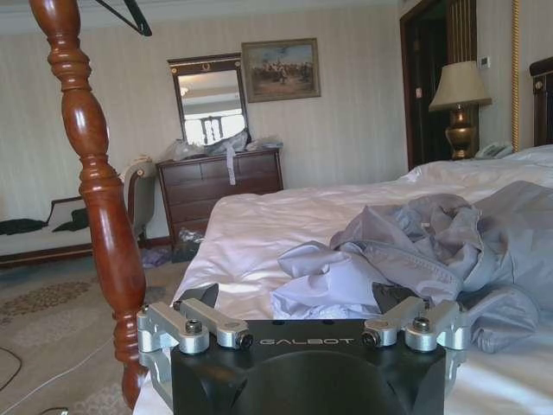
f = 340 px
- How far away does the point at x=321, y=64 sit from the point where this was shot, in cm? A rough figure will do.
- I'd estimate 375 cm.
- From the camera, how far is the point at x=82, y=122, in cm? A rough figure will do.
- About 69 cm.
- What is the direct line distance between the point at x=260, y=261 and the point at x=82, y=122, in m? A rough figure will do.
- They're about 0.47 m apart.
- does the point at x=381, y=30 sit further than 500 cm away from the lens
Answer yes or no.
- no
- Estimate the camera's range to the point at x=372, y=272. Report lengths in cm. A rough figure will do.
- It's about 43 cm away.
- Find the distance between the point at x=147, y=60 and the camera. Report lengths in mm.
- Roughly 3504 mm.
